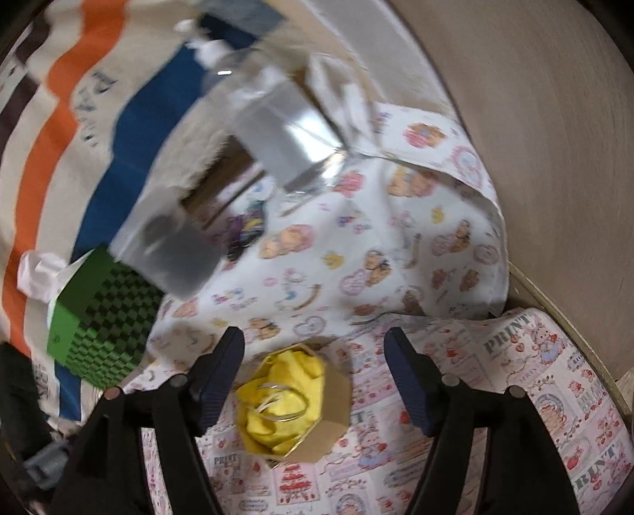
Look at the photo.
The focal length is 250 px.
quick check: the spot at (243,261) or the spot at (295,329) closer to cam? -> spot at (243,261)
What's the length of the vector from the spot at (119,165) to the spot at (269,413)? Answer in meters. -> 0.334
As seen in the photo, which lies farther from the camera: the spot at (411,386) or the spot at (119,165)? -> spot at (119,165)
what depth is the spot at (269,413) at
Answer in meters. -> 0.222
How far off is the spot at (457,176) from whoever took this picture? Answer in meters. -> 0.151
